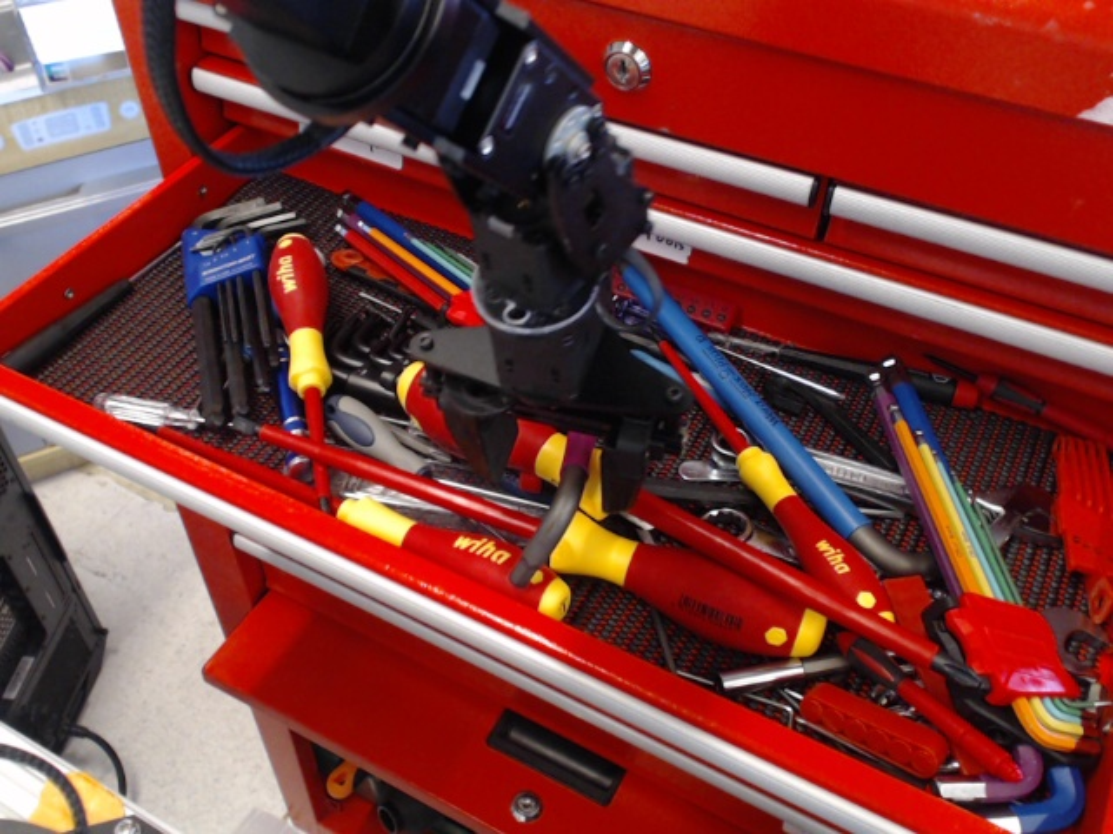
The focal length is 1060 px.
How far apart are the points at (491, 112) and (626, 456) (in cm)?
15.6
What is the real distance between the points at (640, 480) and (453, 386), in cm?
7.6
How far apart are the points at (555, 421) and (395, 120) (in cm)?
17.5
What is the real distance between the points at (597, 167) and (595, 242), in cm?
2.6
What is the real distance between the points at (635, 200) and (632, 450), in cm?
9.2
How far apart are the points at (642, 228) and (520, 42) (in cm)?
9.5
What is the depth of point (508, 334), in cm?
32.2
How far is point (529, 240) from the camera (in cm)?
29.4
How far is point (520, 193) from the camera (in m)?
0.264
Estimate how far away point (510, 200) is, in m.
0.303
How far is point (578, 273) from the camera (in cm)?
31.4
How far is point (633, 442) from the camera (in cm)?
36.4
